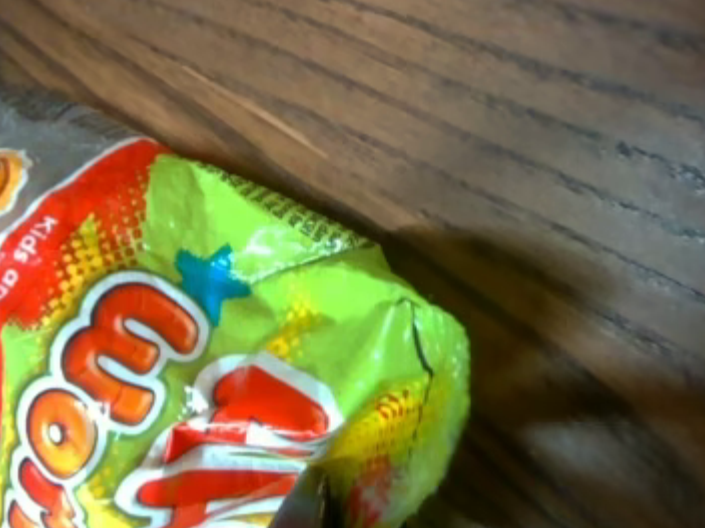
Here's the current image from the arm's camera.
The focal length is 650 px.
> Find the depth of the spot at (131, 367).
About 9.3 cm.
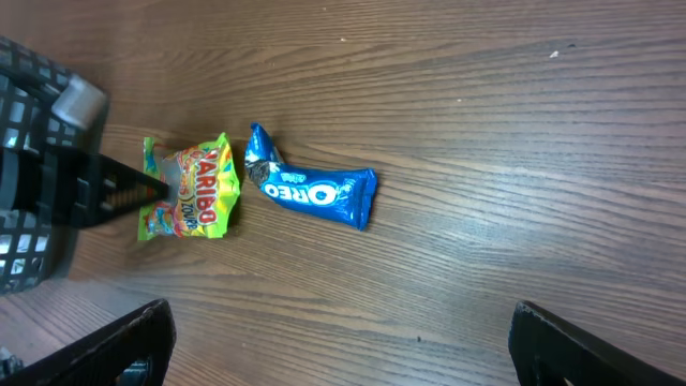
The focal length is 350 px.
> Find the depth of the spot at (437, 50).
About 35.3 cm.
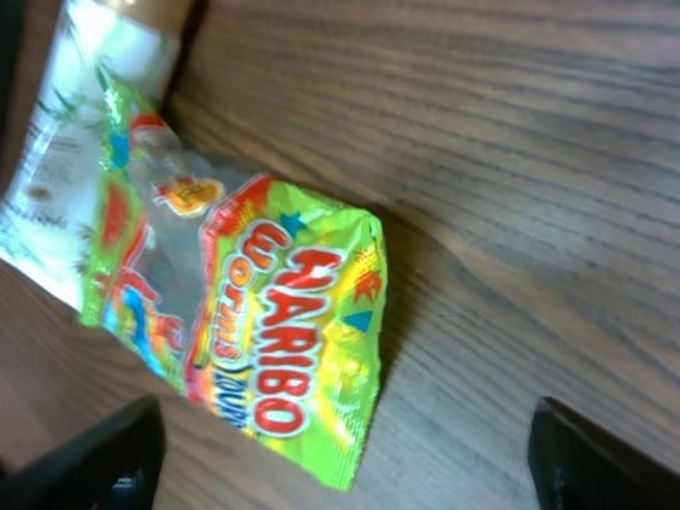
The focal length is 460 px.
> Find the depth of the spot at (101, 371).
About 30.7 cm.
